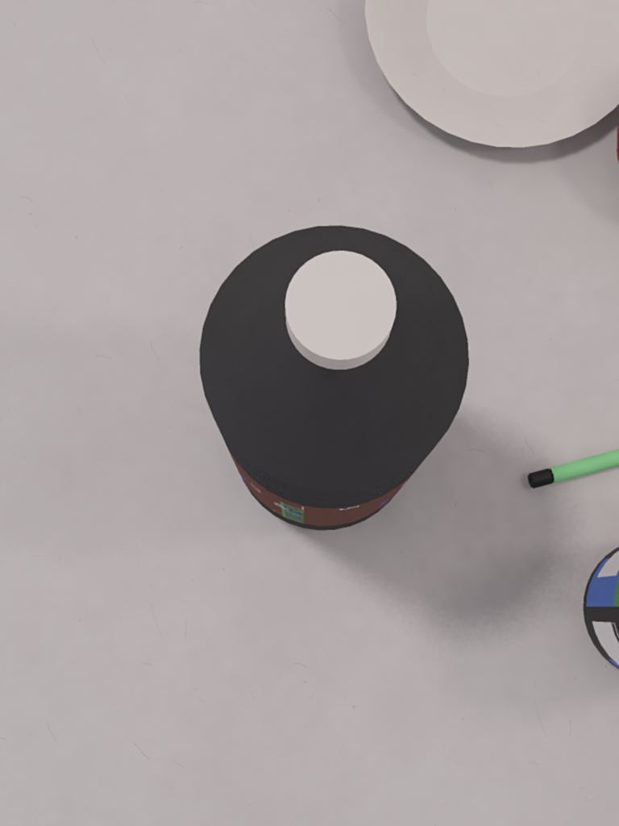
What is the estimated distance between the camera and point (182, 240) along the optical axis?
699 millimetres

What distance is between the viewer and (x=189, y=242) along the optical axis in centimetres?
69.9

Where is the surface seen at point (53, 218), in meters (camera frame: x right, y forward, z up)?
(-0.128, 0.700, 0.097)

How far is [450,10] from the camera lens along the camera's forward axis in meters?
0.712

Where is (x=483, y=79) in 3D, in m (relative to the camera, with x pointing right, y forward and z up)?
(0.088, 0.707, 0.169)

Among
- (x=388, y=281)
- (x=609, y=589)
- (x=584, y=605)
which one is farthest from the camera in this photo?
(x=584, y=605)

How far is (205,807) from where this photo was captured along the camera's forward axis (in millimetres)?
661

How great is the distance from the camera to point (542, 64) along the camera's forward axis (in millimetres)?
708

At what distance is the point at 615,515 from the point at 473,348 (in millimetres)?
107

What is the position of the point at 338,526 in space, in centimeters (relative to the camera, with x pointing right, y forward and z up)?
(1.3, 65.3, -5.3)

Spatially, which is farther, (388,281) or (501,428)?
(501,428)

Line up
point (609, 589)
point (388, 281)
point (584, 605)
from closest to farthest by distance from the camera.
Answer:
point (388, 281) < point (609, 589) < point (584, 605)

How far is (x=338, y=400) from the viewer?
1.343 ft

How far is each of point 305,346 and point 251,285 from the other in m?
0.066

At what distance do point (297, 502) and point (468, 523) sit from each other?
0.584 feet

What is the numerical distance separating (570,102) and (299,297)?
0.367 meters

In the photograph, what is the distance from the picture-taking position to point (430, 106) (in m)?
0.691

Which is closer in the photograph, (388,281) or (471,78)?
(388,281)

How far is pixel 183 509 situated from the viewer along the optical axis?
681 millimetres

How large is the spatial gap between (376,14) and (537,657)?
1.067 feet

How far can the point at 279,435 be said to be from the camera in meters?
0.431

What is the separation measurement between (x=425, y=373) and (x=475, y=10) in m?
0.349
